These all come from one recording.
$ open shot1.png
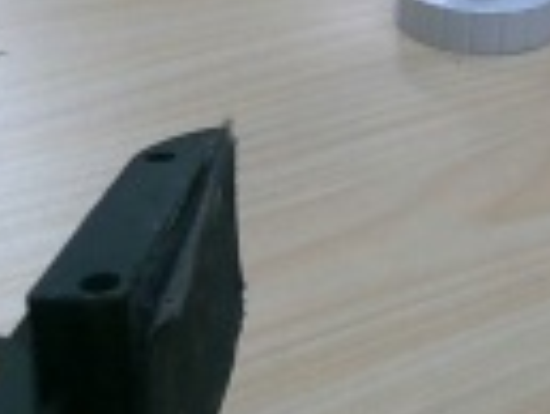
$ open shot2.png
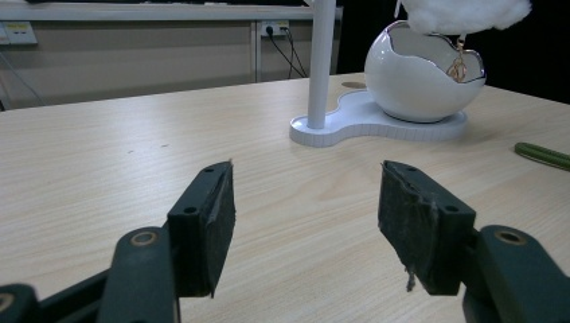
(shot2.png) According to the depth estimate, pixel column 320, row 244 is 186 mm from the camera.
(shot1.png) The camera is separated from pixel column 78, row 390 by 74 mm.
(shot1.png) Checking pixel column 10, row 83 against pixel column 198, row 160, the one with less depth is pixel column 198, row 160.
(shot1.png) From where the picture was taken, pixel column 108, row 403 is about 74 mm away.
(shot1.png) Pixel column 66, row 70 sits 297 mm from the camera.
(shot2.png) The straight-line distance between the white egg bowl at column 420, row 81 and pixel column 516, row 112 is 249 mm.
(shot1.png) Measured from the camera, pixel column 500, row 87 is 279 mm away.
